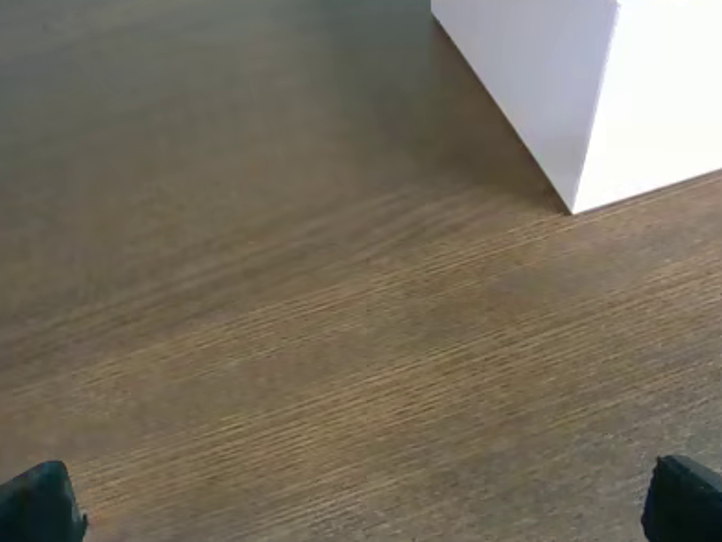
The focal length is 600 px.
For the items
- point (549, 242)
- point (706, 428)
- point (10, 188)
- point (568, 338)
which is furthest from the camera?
point (10, 188)

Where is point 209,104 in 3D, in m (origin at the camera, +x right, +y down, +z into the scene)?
(-0.091, -0.100, 0.361)

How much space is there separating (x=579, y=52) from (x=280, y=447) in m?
0.186

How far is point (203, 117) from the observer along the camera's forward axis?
0.354 metres

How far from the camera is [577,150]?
24.8 cm

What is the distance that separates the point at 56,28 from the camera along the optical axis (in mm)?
443

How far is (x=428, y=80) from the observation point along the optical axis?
34.6cm

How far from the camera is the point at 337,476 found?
8.49 inches

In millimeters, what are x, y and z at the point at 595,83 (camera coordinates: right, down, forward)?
(86, -69, 218)

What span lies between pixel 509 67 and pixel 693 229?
11.4 centimetres

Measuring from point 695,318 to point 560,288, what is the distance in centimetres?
5.3

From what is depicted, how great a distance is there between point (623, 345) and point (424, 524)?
4.07 inches

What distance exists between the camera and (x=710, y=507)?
0.078m

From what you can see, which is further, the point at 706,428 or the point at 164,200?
the point at 164,200

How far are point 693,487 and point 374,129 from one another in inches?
10.62

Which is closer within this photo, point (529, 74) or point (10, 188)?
point (529, 74)

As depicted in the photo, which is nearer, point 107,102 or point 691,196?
point 691,196

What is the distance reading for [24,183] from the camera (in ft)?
1.113

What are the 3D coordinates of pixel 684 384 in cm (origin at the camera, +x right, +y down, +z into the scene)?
(12.0, 4.2, 21.9)

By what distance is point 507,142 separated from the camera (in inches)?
12.09

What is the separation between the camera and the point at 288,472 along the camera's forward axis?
0.219 meters

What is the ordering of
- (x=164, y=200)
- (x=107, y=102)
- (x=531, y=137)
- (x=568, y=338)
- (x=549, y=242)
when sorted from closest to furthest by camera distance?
(x=568, y=338) → (x=549, y=242) → (x=531, y=137) → (x=164, y=200) → (x=107, y=102)

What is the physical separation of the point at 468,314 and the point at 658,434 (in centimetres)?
8.3
